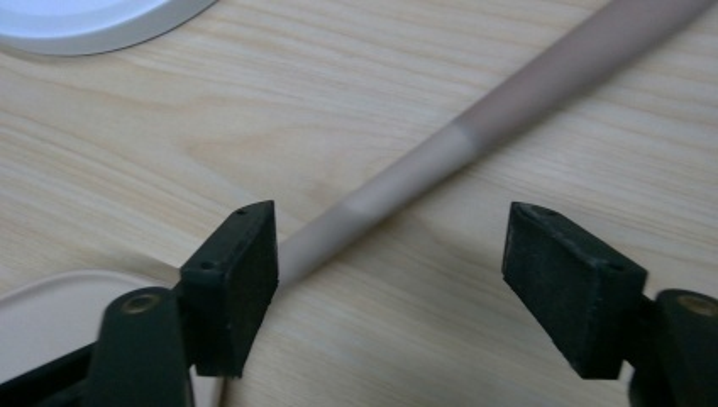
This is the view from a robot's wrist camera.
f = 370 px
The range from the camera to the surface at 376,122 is 0.143 m.
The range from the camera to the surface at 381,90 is 0.145 m.
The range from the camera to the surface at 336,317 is 0.133 m.
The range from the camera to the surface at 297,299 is 0.136 m.
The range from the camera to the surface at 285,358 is 0.133 m.
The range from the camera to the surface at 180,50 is 0.161 m.
